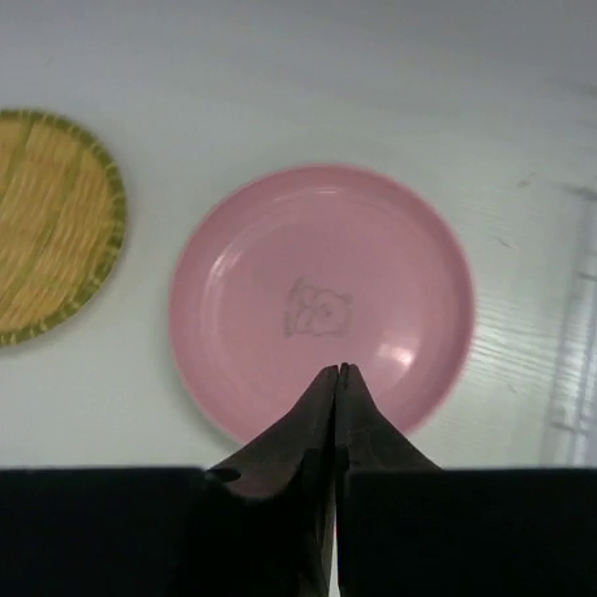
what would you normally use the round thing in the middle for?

it's normally used for holding or serving food.

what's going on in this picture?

a dark gripper is over a pink plate on a white surface, with a round woven yellow and green item to the left and something clear at the right edge.

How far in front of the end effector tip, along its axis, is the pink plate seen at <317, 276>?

About 6.8 inches.

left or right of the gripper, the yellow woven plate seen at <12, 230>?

Left.

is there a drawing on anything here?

yes, a faint cartoon animal

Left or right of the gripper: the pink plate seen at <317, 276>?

Left.

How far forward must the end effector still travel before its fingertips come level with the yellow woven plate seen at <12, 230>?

About 7.9 inches.

